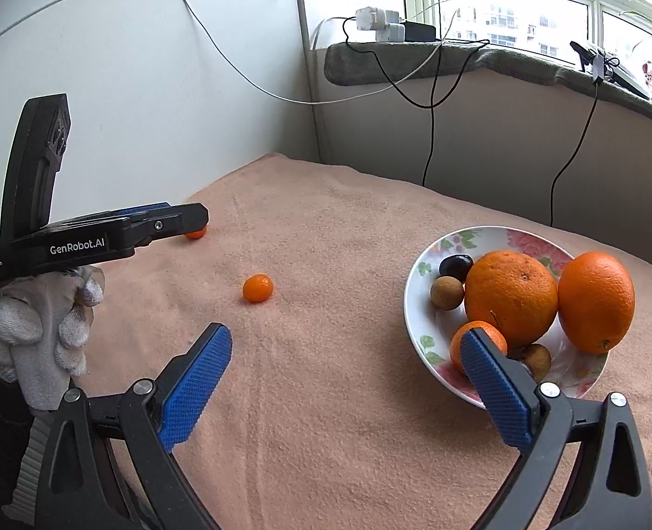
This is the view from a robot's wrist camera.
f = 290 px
[INFO] camera-to-surface at (293,243) distance: 31.1 cm
[INFO] the surface at (358,368) to the surface at (293,243) dist: 16.2 cm
[INFO] camera range to the surface at (423,322): 18.7 cm
[INFO] the surface at (193,289) range from camera: 27.5 cm
[INFO] farthest of the surface at (163,171) and the surface at (358,368): the surface at (163,171)
[INFO] lens-to-surface at (301,261) distance: 28.9 cm
[INFO] Euclidean distance the surface at (193,289) to the surface at (212,248): 6.5 cm
